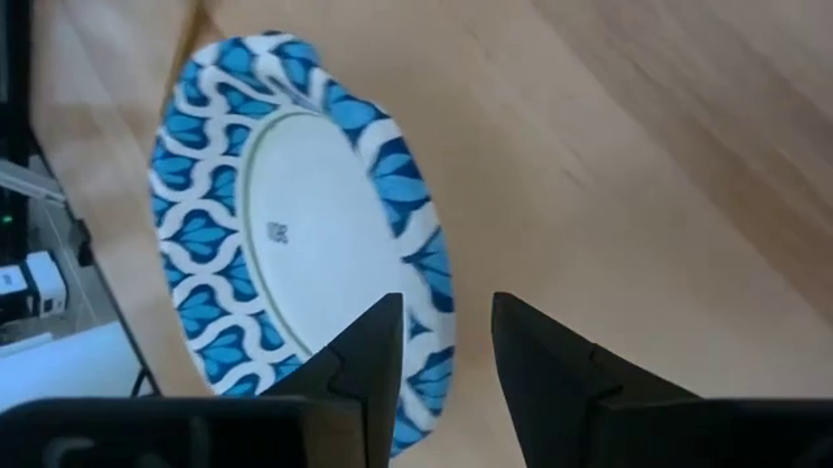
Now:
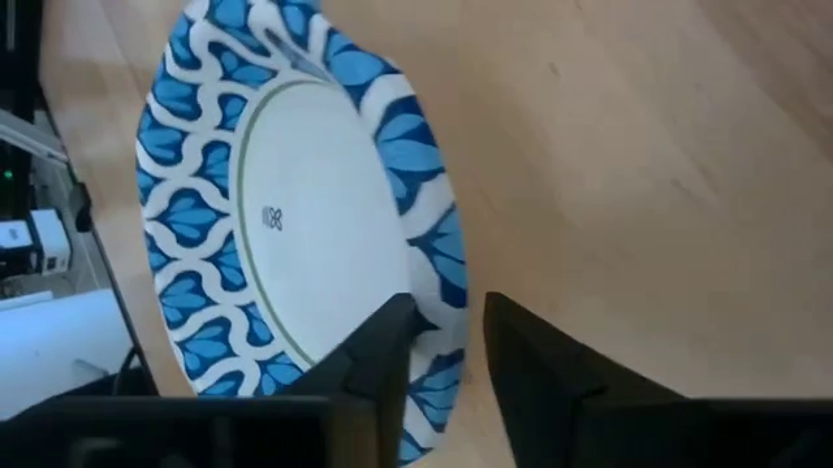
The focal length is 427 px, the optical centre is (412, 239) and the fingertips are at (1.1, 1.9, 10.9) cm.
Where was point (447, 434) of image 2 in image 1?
[442, 418]
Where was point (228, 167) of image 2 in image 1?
[235, 188]
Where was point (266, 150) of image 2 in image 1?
[268, 173]
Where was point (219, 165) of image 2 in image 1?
[226, 187]
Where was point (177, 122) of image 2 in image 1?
[187, 151]
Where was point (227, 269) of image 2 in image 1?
[237, 281]
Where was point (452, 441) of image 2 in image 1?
[447, 423]
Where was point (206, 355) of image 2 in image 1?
[224, 361]
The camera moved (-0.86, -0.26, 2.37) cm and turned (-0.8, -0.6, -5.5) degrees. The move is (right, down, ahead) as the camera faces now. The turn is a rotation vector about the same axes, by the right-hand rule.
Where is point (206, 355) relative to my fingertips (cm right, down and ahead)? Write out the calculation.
Match in image 1: (224, 361)
Lens distortion: small
Corrected for the turn = (224, 361) rotated by (0.8, 0.6, 5.5) degrees = (220, 336)
Disparity in y = 336 − 355 = -19 px
Pixels from centre = 336 − 239 = 97 px
Depth = (focal length × move down − pixels from centre × move ahead) ÷ disparity = (427 × (-0.26) − 97 × 2.37) ÷ (-19) = (-111.02 − 229.89) ÷ (-19) = -340.91 ÷ (-19) = 17.9 cm
Right of the camera = (x − centre x) × depth ÷ focal length = (206 − 412) × 17.9 ÷ 427 = -8.6 cm
Down from the camera = (y − centre y) × depth ÷ focal length = (355 − 239) × 17.9 ÷ 427 = 4.9 cm
Offset = (right, down, depth) − fingertips = (-8.6, 4.9, 17.9) − (1.1, 1.9, 10.9) = (-9.7, 3.0, 7.0) cm
Between the fingers? no
